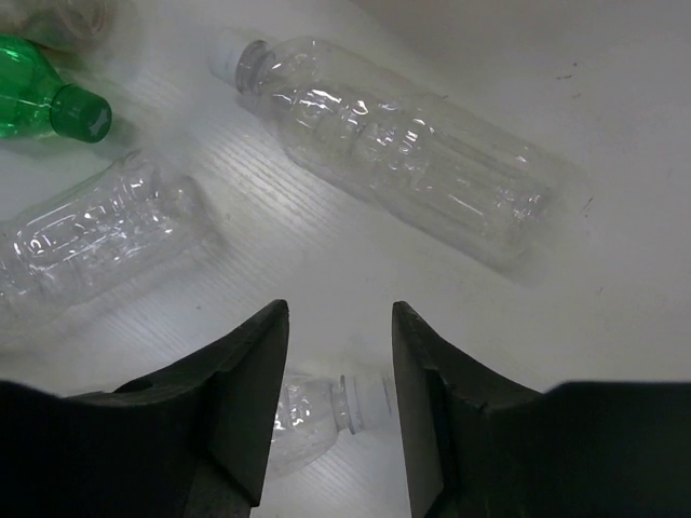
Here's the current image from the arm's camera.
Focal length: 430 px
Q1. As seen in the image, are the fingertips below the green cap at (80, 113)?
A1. yes

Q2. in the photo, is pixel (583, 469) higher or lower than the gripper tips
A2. lower

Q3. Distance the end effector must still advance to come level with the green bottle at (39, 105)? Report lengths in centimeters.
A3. 14.7 cm

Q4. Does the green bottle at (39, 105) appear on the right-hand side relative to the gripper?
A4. no

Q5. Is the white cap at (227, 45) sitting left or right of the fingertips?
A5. left

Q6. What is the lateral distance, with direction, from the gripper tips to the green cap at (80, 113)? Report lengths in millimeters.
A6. 158 mm left

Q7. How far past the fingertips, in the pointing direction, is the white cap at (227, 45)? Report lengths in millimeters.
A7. 163 mm

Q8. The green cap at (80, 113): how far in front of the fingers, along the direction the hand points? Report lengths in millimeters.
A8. 142 mm

